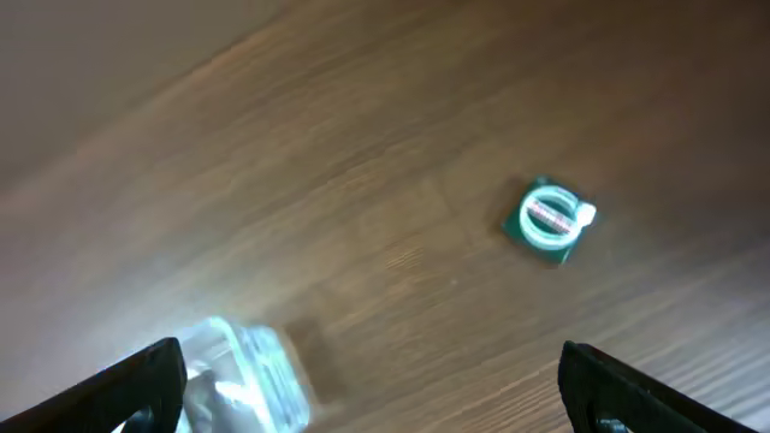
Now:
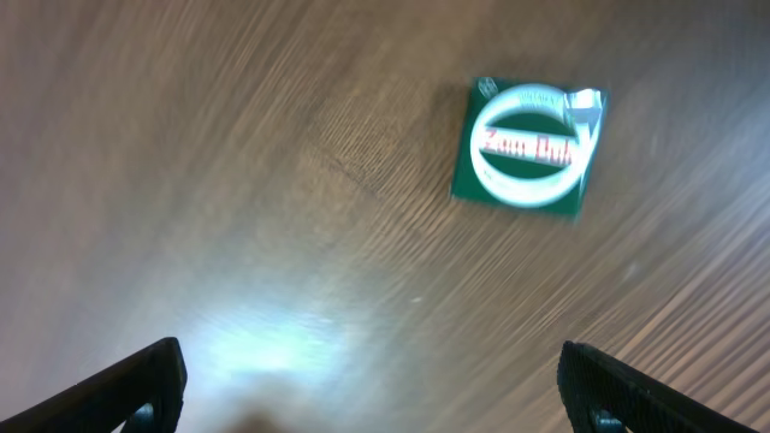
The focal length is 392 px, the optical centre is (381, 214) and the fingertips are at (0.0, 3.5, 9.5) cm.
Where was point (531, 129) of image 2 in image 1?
[556, 208]
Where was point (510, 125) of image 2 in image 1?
[546, 203]
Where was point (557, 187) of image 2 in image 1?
[558, 242]
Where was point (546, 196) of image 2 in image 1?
[552, 245]
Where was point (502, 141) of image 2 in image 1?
[539, 209]
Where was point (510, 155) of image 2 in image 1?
[541, 217]
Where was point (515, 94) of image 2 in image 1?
[554, 188]
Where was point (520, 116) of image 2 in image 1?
[552, 201]
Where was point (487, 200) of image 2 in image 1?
[520, 237]
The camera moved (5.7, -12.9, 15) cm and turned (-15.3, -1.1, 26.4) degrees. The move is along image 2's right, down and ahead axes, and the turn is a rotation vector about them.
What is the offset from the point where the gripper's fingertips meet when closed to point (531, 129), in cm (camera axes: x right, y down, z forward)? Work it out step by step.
In image 1: (556, 208)
Lens distortion: small
Without the rotation = (556, 208) rotated by (15.3, 1.1, -26.4) degrees = (530, 16)
Parallax in y = 16 - 129 = -113 px
Pixels from centre = 16 - 214 = -198 px
Depth = (focal length * move down - pixels from centre * move ahead) / parallax = (392 * (-12.9) - (-198) * 15) / (-113) = (-5056.8 - (-2970)) / (-113) = -2086.8 / (-113) = 18.5 cm
Right of the camera = (x - centre x) * depth / focal length = (531 - 381) * 18.5 / 392 = 7.1 cm
Down from the camera = (y - centre y) * depth / focal length = (129 - 214) * 18.5 / 392 = -4.0 cm
Offset = (right, down, depth) - fingertips = (7.1, -4.0, 18.5) - (0.0, 3.5, 9.5) = (7.1, -7.5, 9.0) cm
Between the fingers? no
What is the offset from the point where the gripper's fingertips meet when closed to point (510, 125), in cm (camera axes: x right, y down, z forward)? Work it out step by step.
In image 1: (546, 203)
Lens distortion: small
Without the rotation = (546, 203) rotated by (15.3, 1.1, -26.4) degrees = (518, 16)
Parallax in y = 16 - 125 = -109 px
Pixels from centre = 16 - 214 = -198 px
Depth = (focal length * move down - pixels from centre * move ahead) / parallax = (392 * (-12.9) - (-198) * 15) / (-109) = (-5056.8 - (-2970)) / (-109) = -2086.8 / (-109) = 19.1 cm
Right of the camera = (x - centre x) * depth / focal length = (510 - 381) * 19.1 / 392 = 6.3 cm
Down from the camera = (y - centre y) * depth / focal length = (125 - 214) * 19.1 / 392 = -4.3 cm
Offset = (right, down, depth) - fingertips = (6.3, -4.3, 19.1) - (0.0, 3.5, 9.5) = (6.3, -7.8, 9.6) cm
Between the fingers? no
